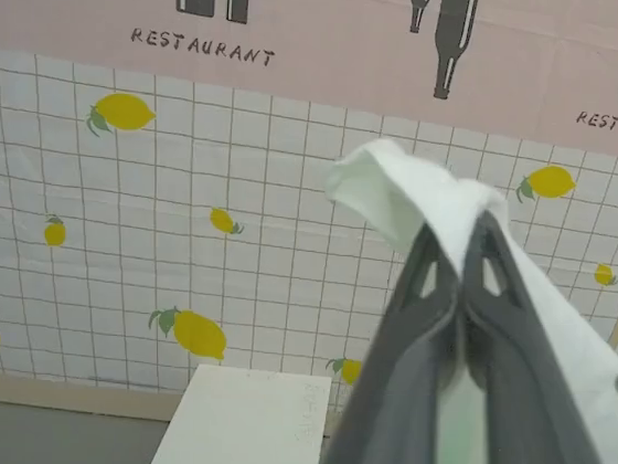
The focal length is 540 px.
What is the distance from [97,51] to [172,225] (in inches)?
9.86

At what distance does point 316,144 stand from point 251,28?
0.17 metres

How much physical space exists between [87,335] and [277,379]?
0.987 feet

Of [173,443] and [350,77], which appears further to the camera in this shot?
[173,443]

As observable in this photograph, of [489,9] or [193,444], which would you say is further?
[193,444]

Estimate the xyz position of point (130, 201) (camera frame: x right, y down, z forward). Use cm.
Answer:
(-24.0, -4.5, 82.2)

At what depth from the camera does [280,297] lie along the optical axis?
0.88 m

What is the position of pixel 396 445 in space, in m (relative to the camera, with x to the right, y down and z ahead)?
(0.010, 0.024, 0.062)

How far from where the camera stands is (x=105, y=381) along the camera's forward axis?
1.00 m

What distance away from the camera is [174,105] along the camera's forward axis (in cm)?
74.4

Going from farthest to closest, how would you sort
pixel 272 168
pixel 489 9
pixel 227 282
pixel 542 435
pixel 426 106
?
pixel 227 282, pixel 272 168, pixel 426 106, pixel 489 9, pixel 542 435

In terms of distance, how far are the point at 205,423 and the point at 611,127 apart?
0.73m

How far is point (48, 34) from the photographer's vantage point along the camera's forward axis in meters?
0.72

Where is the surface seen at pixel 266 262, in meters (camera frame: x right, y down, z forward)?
(-0.059, 0.044, 0.847)

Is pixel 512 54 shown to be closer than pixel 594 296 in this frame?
Yes

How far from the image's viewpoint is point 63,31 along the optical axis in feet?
2.35

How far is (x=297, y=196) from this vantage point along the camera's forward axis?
2.583 ft

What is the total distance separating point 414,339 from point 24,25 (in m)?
0.78

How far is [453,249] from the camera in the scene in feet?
0.27

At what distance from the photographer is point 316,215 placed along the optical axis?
0.80 metres

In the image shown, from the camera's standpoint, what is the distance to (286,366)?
0.94m

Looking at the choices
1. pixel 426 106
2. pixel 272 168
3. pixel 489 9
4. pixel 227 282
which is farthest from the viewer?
pixel 227 282

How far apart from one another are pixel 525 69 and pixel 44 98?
2.037ft
